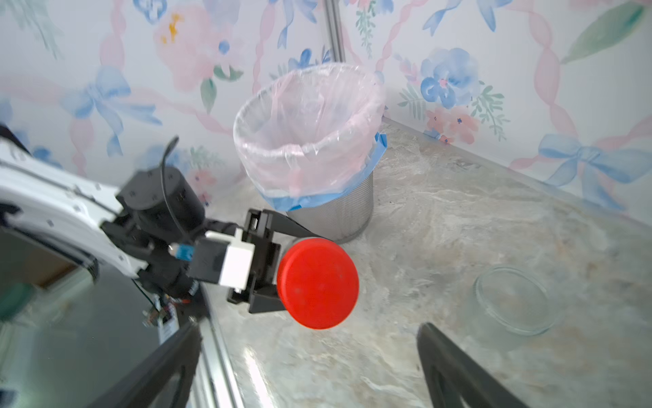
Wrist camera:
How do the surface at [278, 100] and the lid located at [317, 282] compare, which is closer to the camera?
The lid located at [317, 282]
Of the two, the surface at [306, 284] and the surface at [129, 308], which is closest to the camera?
The surface at [306, 284]
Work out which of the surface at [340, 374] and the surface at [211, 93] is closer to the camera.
The surface at [340, 374]
